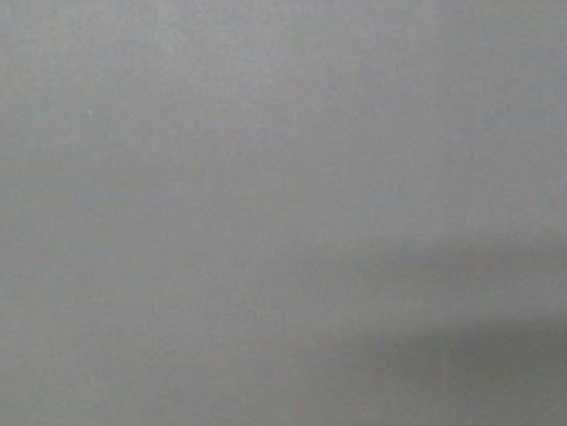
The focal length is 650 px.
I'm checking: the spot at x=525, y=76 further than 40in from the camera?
No.
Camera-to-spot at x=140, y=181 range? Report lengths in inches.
Around 22.1in.
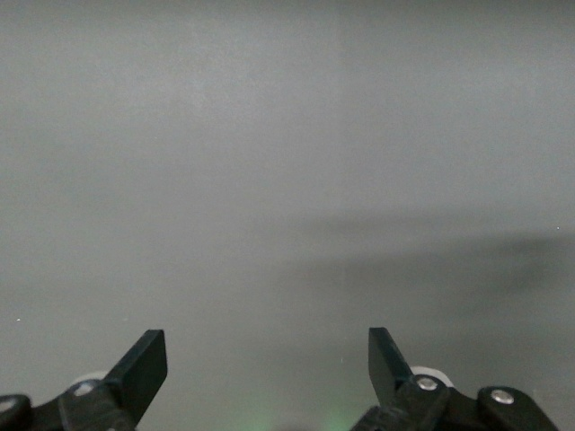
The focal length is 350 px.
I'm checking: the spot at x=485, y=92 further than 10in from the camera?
Yes.
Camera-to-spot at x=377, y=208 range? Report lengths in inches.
Around 22.1in.
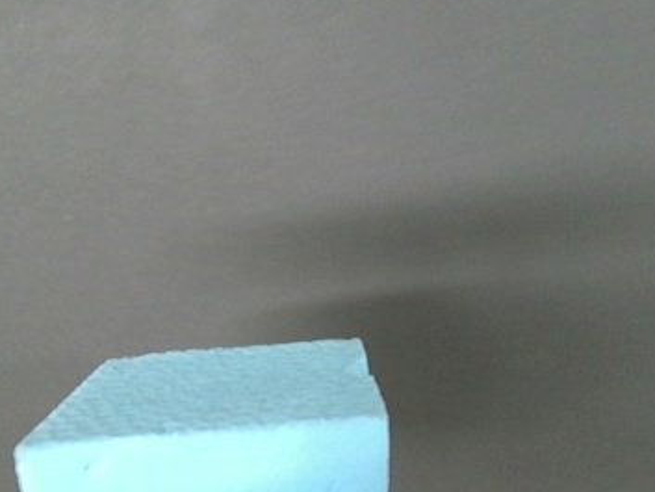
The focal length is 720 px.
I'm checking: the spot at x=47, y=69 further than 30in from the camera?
No.
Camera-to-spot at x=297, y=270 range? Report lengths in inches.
Around 12.6in.
